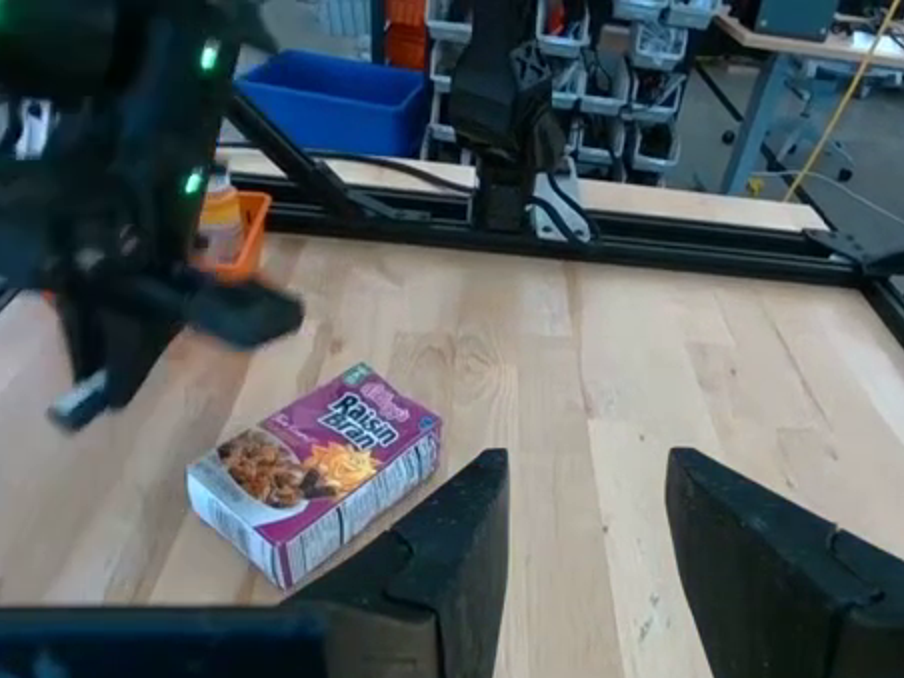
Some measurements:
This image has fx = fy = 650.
> After going 40 cm forward, am I still short of the purple Raisin Bran box seen at x=295, y=483? Write 1 for yes and 0 for no.
0
> does the gripper need to shift left to line up with the purple Raisin Bran box seen at x=295, y=483
Write 1 for yes and 0 for no.
1
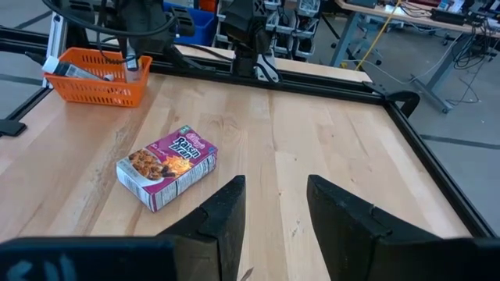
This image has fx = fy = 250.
> After going 40 cm forward, am I still short of the purple Raisin Bran box seen at x=160, y=170? Write 1 for yes and 0 for no.
0
> does the gripper need to shift left to line up with the purple Raisin Bran box seen at x=160, y=170
Write 1 for yes and 0 for no.
1
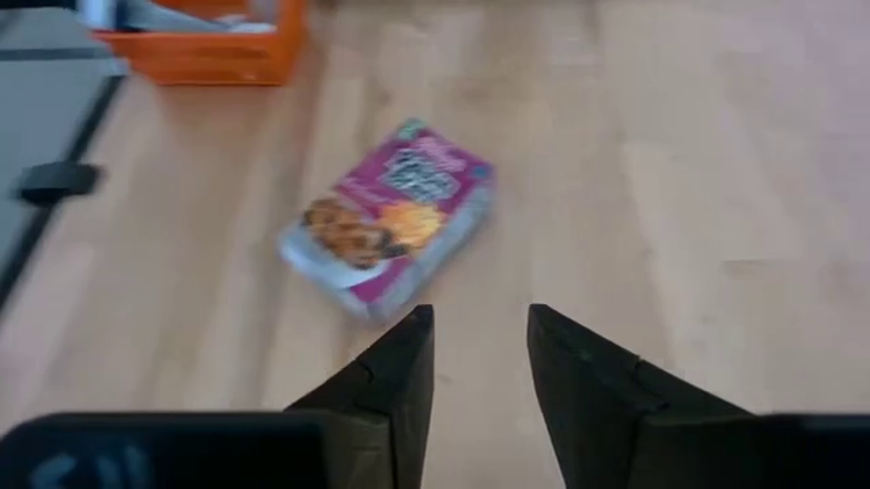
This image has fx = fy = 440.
> After going 6 cm forward, am I still short of the purple Raisin Bran box seen at x=370, y=242? Write 1 for yes and 0 for no.
1
> does the gripper need to shift left to line up with the purple Raisin Bran box seen at x=370, y=242
Write 1 for yes and 0 for no.
1
